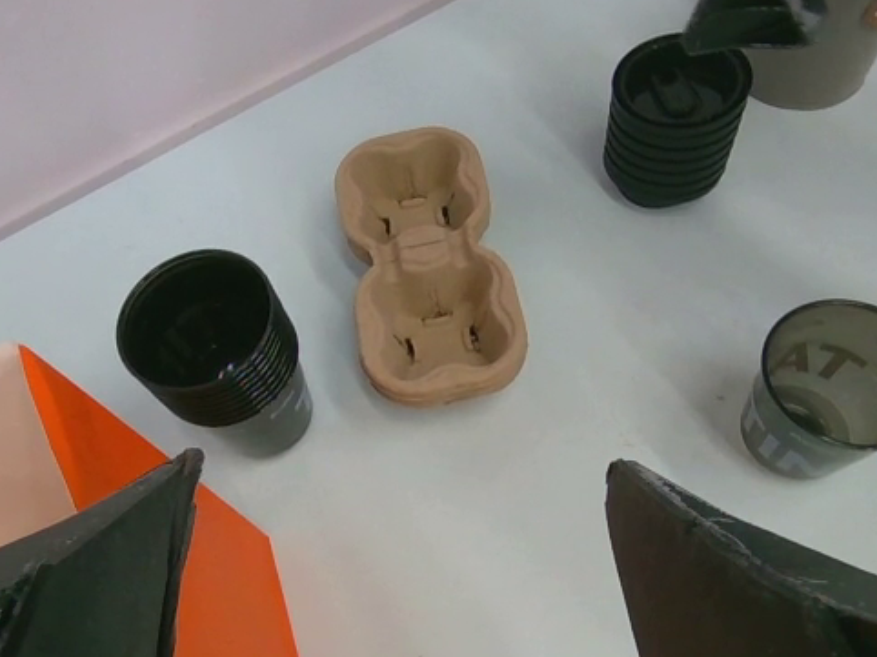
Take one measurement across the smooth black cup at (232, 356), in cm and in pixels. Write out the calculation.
Physical size ≈ 13.8 cm
Edge pixels: (148, 276), (306, 426)
Size in the image = √((306 - 148)² + (426 - 276)²) = 218 px
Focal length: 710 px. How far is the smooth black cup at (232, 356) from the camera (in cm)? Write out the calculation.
Depth = focal length · physical size / size in the image = 710 · 13.8 / 218 = 44.9 cm
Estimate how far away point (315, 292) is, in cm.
54.7
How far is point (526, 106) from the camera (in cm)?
60.2
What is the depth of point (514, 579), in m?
0.44
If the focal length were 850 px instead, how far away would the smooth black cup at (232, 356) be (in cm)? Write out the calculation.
Depth = focal length · physical size / size in the image = 850 · 13.8 / 218 = 53.8 cm
